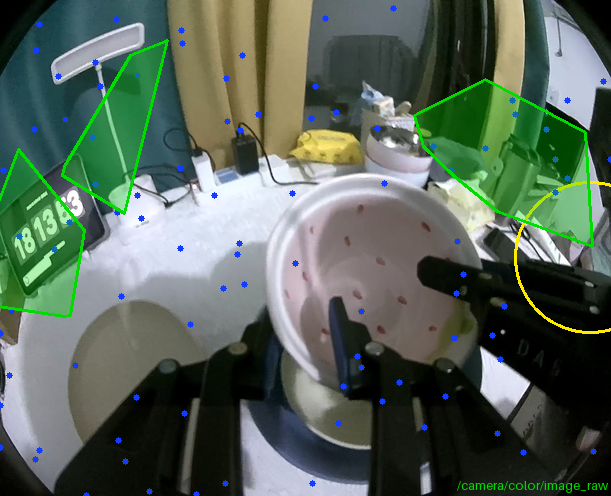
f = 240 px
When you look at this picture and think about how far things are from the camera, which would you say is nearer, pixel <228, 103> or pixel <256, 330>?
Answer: Pixel <256, 330>.
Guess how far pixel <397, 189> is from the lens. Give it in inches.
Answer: Approximately 5.3 inches.
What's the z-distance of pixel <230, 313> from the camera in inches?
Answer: Approximately 9.6 inches.
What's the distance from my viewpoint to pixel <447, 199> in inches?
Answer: Approximately 12.2 inches.
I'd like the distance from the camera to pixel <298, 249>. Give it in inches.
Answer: Approximately 5.0 inches.
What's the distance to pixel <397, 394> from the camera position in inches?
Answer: Approximately 2.1 inches.
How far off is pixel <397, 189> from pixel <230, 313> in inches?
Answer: Approximately 8.2 inches.
